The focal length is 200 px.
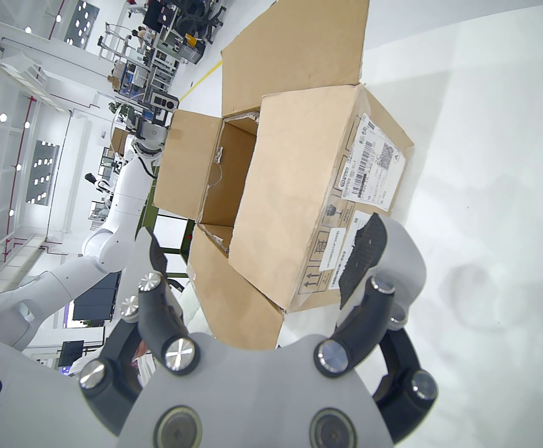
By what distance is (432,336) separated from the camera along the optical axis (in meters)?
0.224

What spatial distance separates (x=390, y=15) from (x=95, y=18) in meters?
6.802

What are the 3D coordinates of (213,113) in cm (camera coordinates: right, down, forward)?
(-69.3, -139.8, 273.3)

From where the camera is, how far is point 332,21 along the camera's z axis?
0.179 metres

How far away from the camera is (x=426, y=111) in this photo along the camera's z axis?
26.1cm

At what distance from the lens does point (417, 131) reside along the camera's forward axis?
0.268m

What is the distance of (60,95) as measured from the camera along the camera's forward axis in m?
4.756

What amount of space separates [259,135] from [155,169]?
44.7cm

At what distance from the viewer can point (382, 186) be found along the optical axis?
0.774 feet

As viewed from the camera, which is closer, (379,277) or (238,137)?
(379,277)

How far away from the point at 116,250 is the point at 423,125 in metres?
0.719

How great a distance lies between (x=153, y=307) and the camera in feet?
0.230

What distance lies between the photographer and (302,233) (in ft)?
0.663

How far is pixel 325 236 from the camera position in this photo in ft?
0.669

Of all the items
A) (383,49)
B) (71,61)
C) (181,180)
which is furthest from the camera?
(71,61)

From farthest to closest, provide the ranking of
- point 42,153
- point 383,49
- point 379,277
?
point 42,153
point 383,49
point 379,277

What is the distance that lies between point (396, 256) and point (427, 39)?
0.383 meters

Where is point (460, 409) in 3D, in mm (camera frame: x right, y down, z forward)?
(219, 216, 186)

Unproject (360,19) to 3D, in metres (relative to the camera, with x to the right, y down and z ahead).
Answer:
(0.084, -0.170, 0.160)

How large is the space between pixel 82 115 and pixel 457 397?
7.605m

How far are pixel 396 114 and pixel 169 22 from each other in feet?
16.559

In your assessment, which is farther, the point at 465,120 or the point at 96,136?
the point at 96,136

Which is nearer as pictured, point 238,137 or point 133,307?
point 133,307
